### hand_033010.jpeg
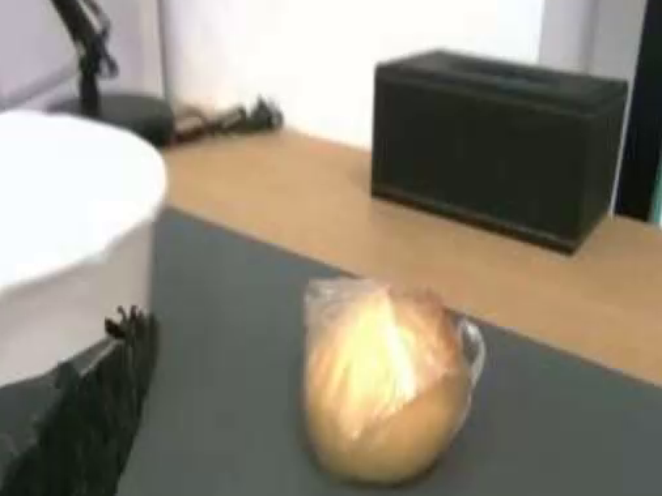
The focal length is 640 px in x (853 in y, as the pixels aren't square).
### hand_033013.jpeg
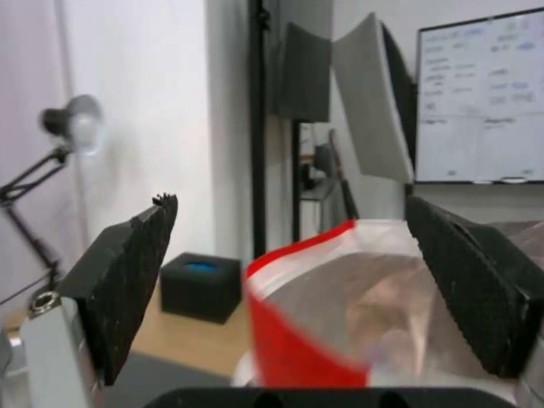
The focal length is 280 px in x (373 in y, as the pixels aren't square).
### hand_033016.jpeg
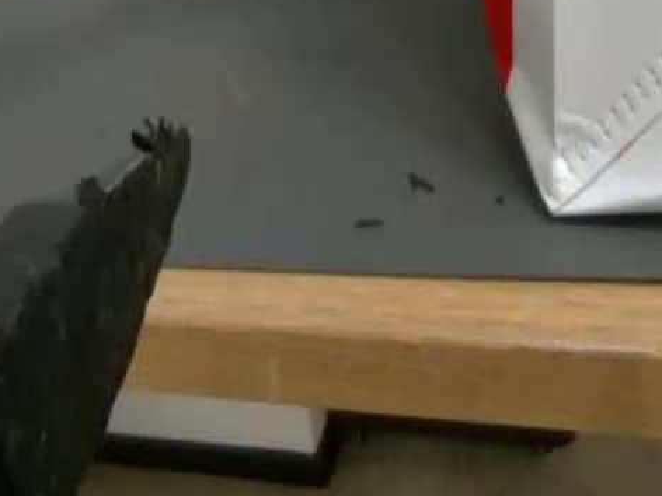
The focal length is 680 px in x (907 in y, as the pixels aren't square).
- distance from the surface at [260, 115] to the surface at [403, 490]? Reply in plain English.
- I get 36.9 in.
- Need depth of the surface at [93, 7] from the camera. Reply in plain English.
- About 22.4 in from the camera.
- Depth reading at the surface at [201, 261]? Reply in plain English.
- About 10.7 in from the camera.
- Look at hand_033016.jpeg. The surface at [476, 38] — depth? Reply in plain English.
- That's 15.3 in.
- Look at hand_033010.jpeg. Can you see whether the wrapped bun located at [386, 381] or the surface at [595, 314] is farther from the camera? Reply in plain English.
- Farther: the surface at [595, 314]
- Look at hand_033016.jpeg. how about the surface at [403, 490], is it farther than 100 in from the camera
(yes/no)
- No
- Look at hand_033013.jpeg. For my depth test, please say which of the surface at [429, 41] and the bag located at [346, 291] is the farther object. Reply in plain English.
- The surface at [429, 41] lies farther out.
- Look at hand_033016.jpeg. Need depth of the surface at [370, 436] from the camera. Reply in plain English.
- 51.4 in from the camera.
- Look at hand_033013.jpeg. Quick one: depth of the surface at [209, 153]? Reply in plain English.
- 31.8 in, roughly.
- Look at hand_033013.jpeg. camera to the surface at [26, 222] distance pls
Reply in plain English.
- Its depth is about 40.3 in.
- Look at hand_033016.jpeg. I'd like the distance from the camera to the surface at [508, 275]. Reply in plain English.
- Depth: 8.9 in.
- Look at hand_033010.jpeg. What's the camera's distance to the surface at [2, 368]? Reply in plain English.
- Its depth is about 9.0 in.
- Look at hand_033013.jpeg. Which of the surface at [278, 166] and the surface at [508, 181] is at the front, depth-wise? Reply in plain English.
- Going with the surface at [278, 166].
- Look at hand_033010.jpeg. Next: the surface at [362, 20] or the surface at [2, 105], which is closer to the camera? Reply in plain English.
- Going with the surface at [362, 20].
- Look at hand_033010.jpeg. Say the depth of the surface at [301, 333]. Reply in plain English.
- Approximately 16.3 in.
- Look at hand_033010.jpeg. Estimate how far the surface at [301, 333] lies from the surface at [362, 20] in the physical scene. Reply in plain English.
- Just about 15.9 in.
